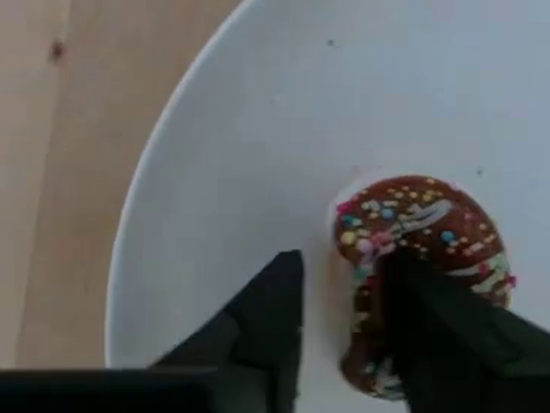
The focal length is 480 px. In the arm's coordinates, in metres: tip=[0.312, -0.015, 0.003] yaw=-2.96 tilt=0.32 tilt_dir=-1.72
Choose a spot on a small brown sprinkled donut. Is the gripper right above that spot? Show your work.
Small brown sprinkled donut: pixel (422, 246)
Where the gripper would land: (337, 260)
Gap right in the image ~ 0.016 m
Gap up in the image ~ 0.004 m
Image right, in the arm's axes = (cos(yaw), sin(yaw)) = (cos(-2.96), sin(-2.96)) = (-0.984, -0.181)
Image up, in the arm's axes = (-sin(yaw), cos(yaw)) = (0.181, -0.984)
Move = gap right * image right + gap up * image up = 0.016 * (-0.984, -0.181) + 0.004 * (0.181, -0.984) = (-0.015, -0.007) m
New position = tip + move = (0.312, -0.015) + (-0.015, -0.007) = (0.297, -0.022) m
Length of the move = sqrt((-0.015)**2 + (-0.007)**2) = 0.017 m
Lined up (within 0.02 m)? 0.017 < 0.02, so yes
